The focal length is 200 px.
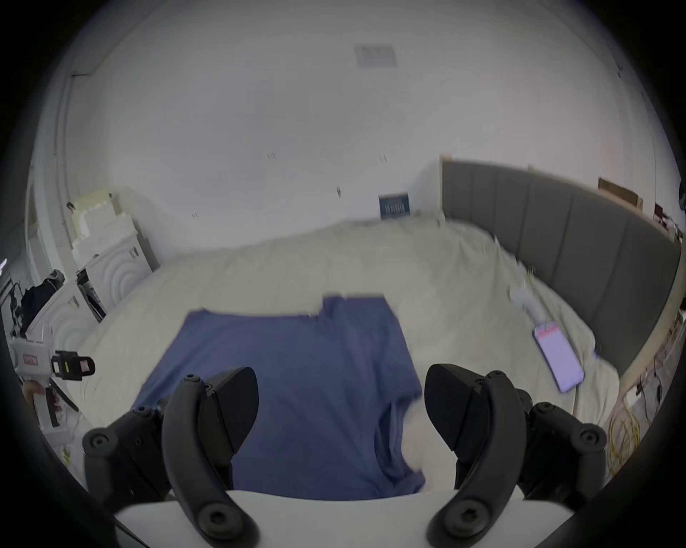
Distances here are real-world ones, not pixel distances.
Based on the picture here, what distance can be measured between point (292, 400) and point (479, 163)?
96.6 centimetres

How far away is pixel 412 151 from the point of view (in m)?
0.968

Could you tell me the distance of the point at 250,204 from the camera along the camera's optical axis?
1.106 meters

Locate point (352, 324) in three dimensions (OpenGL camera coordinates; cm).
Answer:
(2.0, -11.4, -45.0)

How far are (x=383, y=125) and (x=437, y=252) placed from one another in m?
0.786

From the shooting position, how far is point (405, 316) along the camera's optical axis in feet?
1.462

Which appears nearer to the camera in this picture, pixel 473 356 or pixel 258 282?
pixel 473 356

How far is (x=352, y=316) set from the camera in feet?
1.538

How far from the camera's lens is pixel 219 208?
3.613 feet

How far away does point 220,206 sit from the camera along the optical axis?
109.7 cm

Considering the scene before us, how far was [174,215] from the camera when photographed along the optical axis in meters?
1.095

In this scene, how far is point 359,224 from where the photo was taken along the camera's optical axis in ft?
3.533

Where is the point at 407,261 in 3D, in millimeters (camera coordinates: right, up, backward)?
(206, 42, -635)

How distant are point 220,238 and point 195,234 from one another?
227 millimetres

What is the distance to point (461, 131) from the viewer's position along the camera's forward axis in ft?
2.888

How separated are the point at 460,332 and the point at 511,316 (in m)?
0.152

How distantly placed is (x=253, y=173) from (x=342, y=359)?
3.651 feet

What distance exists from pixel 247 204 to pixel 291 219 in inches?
11.43

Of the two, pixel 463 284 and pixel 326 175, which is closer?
pixel 463 284

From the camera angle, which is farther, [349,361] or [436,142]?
[436,142]

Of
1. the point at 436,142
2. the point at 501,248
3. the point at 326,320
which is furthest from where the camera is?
the point at 436,142

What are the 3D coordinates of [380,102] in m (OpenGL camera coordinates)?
(0.200, 0.932, -0.826)

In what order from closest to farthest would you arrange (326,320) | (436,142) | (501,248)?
(326,320), (501,248), (436,142)
